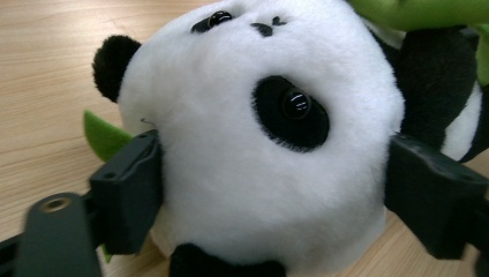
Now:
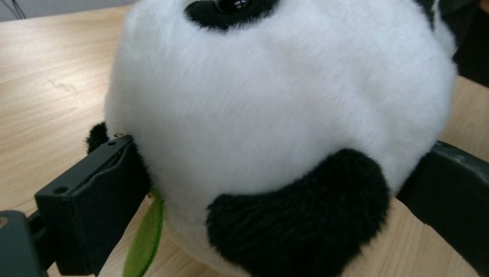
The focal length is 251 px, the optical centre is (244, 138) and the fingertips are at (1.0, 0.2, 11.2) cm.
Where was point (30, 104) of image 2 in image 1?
[90, 39]
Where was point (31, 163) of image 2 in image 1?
[74, 102]
